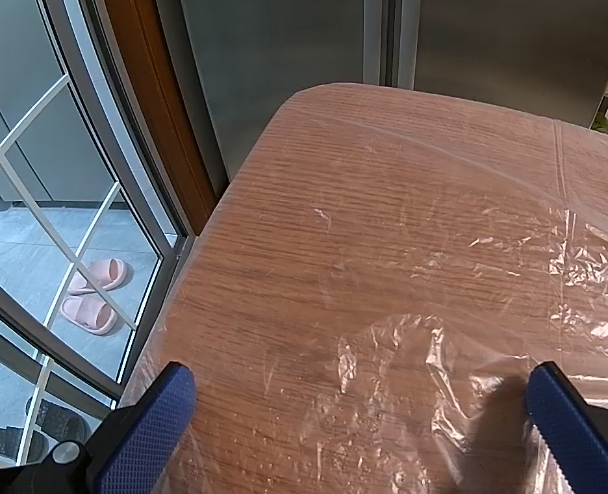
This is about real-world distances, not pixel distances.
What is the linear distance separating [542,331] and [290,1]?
695 millimetres

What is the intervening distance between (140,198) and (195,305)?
970mm

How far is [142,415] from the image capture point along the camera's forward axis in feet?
0.27

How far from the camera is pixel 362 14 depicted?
602 millimetres

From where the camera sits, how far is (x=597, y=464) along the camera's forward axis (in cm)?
5.8

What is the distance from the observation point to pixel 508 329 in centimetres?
11.3

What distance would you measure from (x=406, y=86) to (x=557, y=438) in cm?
73.0

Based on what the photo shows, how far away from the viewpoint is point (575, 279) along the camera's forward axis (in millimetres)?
120

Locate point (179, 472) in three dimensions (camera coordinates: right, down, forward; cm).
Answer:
(-3.8, 6.4, 9.9)

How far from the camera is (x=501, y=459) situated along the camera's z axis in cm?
9.0

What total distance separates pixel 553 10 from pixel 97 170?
3.288 ft

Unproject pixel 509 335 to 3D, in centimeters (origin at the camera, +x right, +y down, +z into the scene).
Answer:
(6.4, 2.8, 11.2)

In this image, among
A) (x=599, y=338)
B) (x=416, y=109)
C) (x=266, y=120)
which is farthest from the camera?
(x=266, y=120)

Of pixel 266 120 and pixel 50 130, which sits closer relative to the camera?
pixel 50 130

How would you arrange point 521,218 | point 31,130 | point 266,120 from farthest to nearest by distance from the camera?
point 266,120 → point 31,130 → point 521,218

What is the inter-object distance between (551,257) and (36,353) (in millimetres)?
842

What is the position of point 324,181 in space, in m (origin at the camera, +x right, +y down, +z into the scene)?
(0.008, -0.027, 0.160)

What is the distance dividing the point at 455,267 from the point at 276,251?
63 millimetres

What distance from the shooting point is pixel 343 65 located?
0.69 metres

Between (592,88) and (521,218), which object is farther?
(592,88)

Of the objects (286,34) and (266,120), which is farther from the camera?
(266,120)

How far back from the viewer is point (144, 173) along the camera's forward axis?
3.344 feet

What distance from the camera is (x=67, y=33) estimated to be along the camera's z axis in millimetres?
607
